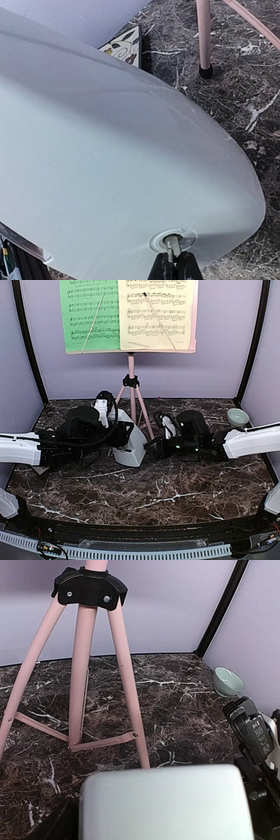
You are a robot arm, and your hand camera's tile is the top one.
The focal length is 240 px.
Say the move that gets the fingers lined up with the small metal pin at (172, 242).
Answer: Move the gripper 0.1 centimeters to the left and 1.1 centimeters up.
